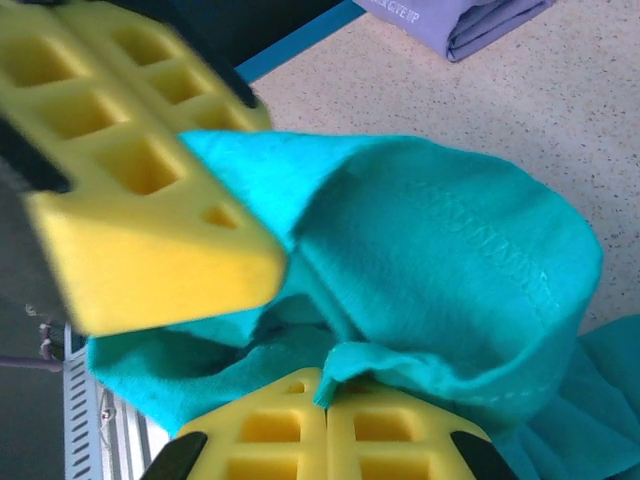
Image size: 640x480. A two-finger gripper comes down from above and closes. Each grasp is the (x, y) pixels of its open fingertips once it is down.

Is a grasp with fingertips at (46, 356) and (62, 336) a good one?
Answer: No

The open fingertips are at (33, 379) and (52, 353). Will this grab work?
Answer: Yes

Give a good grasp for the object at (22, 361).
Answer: [[25, 390], [52, 340]]

